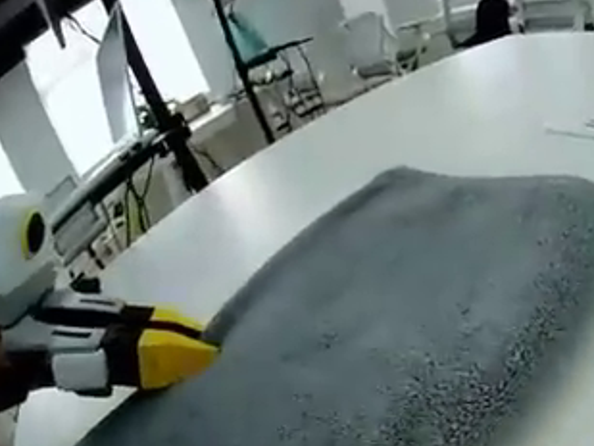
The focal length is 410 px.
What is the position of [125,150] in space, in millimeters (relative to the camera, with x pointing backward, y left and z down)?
(-643, 295, -130)

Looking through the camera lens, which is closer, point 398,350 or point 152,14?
point 398,350

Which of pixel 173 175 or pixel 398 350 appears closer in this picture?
pixel 398 350

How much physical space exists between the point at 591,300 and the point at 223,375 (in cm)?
17.2

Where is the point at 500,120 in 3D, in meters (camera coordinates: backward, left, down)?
(-0.358, -0.191, -0.109)

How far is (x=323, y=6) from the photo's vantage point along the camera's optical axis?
15.211 feet

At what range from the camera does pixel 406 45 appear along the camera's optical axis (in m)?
3.363

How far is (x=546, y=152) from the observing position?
264mm

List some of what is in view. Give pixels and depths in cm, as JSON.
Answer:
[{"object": "towel", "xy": [364, 356], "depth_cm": 14.9}]

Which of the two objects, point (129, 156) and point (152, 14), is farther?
point (152, 14)

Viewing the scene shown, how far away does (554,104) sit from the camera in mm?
344

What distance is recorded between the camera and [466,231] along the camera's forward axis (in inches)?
6.99

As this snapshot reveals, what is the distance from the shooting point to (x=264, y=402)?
158 millimetres

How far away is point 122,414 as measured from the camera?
0.670ft

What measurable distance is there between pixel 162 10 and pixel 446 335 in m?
5.090

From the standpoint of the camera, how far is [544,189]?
171 millimetres

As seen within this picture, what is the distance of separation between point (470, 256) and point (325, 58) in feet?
16.555

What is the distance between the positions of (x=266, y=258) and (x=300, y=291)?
0.357ft
